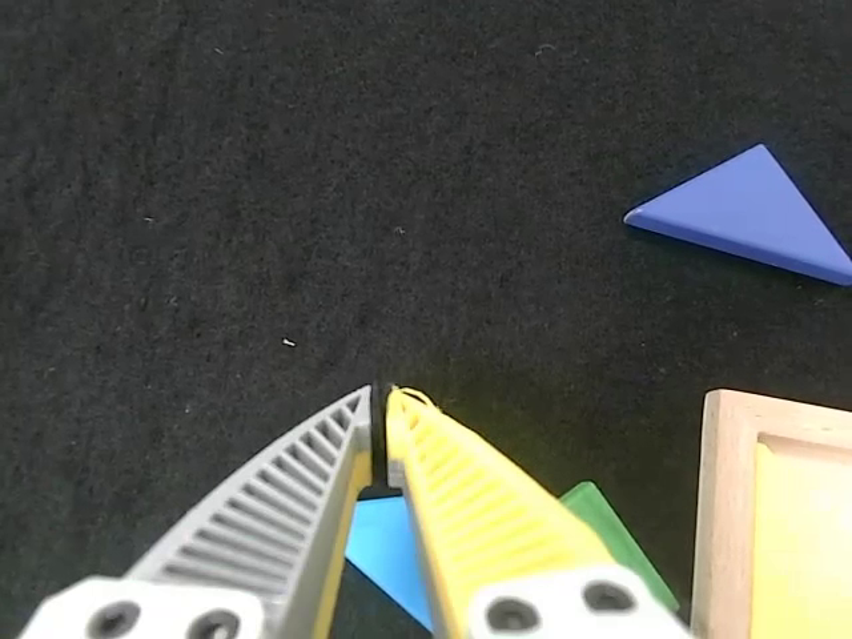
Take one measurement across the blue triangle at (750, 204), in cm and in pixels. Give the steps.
True size ~ 3.2 cm
Edges: (736, 256), (766, 149)
Size in the image = sqrt((766 - 736)**2 + (256 - 149)**2) = 111 px
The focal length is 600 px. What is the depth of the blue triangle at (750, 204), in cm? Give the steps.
Depth = focal length * true size / size in the image = 600 * 3.2 / 111 = 17.3 cm
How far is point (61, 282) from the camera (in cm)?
16.6
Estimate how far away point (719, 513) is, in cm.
15.1
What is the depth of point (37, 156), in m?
0.177
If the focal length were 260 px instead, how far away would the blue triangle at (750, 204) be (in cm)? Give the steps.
Depth = focal length * true size / size in the image = 260 * 3.2 / 111 = 7.5 cm
